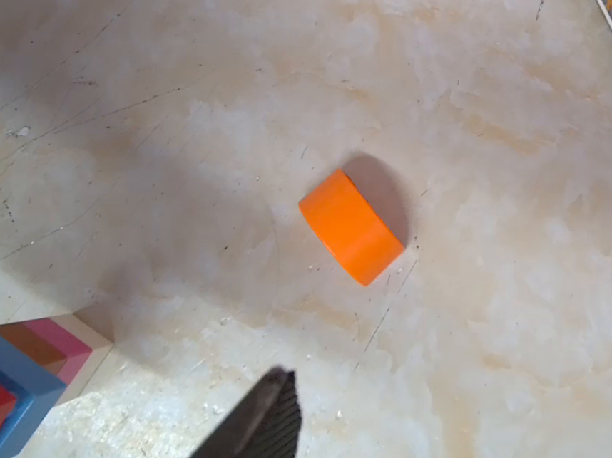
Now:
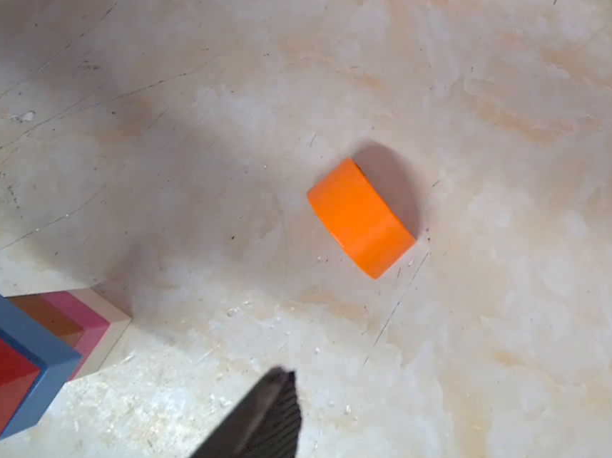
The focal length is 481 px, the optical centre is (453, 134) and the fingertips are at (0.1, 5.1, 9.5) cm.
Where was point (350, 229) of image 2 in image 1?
[340, 238]
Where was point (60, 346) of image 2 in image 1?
[42, 374]
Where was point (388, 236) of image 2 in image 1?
[378, 245]
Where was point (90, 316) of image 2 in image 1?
[73, 343]
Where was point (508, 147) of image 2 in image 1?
[494, 157]
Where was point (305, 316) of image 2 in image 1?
[297, 324]
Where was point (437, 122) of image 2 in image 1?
[425, 133]
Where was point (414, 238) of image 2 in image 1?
[403, 246]
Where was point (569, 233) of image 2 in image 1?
[553, 240]
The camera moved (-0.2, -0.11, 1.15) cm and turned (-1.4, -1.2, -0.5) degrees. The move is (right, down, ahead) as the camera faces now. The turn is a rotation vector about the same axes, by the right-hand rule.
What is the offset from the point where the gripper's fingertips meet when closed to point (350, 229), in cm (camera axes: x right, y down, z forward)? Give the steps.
Match in image 1: (340, 238)
Lens distortion: small
Corrected for the turn = (340, 238) rotated by (1.4, 1.2, 0.5) degrees = (350, 224)
Shift in y = 224 - 229 = -5 px, too small to triangulate
Depth: about 25.7 cm
Right of the camera: about -5.5 cm
Down from the camera: about 4.7 cm
Offset = (right, down, depth) - fingertips = (-5.5, 4.7, 25.7) - (0.1, 5.1, 9.5) = (-5.6, -0.4, 16.2) cm
Would the fingertips close on that exact spot? no
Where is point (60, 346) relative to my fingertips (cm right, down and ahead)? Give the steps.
Match in image 1: (42, 374)
Lens distortion: small
Corrected for the turn = (42, 374) rotated by (1.4, 1.2, 0.5) degrees = (62, 352)
Shift in y = 352 - 346 = 6 px, too small to triangulate
Depth: about 21.2 cm
Right of the camera: about -17.4 cm
Down from the camera: about 8.8 cm
Offset = (right, down, depth) - fingertips = (-17.4, 8.8, 21.2) - (0.1, 5.1, 9.5) = (-17.5, 3.7, 11.7) cm
Would the fingertips close on that exact spot? no
